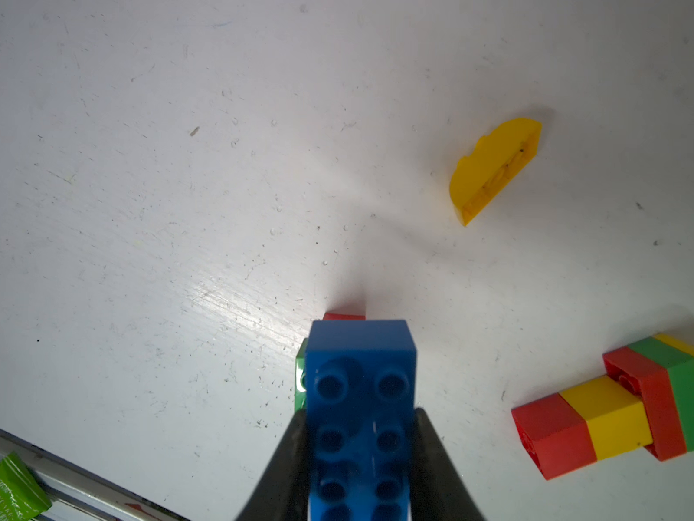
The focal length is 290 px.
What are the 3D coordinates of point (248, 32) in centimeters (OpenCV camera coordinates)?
(-6.5, -14.2, 19.7)

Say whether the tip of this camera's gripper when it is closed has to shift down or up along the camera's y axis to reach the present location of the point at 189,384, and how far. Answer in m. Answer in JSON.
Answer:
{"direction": "down", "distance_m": 0.044}

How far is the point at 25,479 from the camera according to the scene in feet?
0.85

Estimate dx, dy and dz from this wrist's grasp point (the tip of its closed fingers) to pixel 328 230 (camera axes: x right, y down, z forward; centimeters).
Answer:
(-1.8, -7.0, 12.0)

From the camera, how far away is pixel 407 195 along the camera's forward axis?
0.21 metres

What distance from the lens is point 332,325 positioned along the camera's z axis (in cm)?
9.4

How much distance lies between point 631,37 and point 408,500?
0.917ft

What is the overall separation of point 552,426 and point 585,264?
112mm

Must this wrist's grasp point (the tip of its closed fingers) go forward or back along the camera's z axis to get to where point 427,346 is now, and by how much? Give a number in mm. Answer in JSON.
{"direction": "forward", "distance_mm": 130}

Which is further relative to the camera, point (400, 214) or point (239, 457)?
point (239, 457)

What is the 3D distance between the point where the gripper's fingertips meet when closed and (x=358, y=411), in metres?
0.02

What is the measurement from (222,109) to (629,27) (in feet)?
0.90

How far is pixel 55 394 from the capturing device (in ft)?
0.83

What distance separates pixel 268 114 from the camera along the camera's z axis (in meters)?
0.20

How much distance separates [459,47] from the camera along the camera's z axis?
0.19 meters

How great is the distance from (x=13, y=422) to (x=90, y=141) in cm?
23.2

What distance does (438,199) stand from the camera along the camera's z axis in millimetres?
207

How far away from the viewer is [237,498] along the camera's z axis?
260mm

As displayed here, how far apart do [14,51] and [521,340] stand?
41.0cm

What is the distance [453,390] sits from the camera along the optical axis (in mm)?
230

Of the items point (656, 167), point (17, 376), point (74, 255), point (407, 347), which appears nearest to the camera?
point (407, 347)

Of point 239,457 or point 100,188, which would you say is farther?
point 239,457

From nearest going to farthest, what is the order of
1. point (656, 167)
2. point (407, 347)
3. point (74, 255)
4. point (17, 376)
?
point (407, 347) < point (656, 167) < point (74, 255) < point (17, 376)

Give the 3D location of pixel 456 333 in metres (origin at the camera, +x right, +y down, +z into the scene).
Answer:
(0.085, 0.052, 0.222)

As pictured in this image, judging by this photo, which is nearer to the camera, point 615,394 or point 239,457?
point 615,394

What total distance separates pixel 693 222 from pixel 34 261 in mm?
490

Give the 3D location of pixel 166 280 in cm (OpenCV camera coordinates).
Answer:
(-13.7, 1.4, 23.0)
